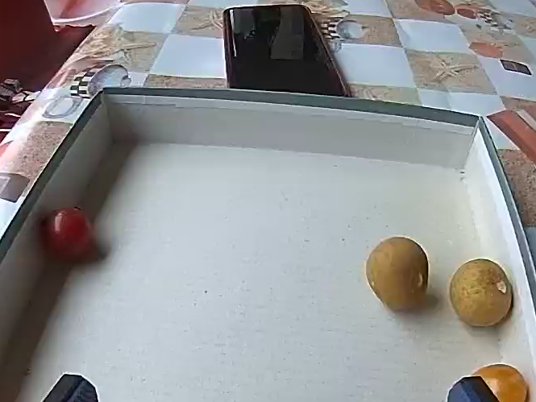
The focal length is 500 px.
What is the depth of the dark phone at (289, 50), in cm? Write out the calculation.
Physical size ~ 7.7 cm
Edge pixels: (225, 50), (330, 50)
Size in pixels = 330 - 225 = 105 px
Distance from the camera = focal length * physical size / size in pixels = 500 * 7.7 / 105 = 36.7 cm
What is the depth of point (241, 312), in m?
0.200
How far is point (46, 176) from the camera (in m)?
0.212
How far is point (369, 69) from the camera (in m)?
0.345
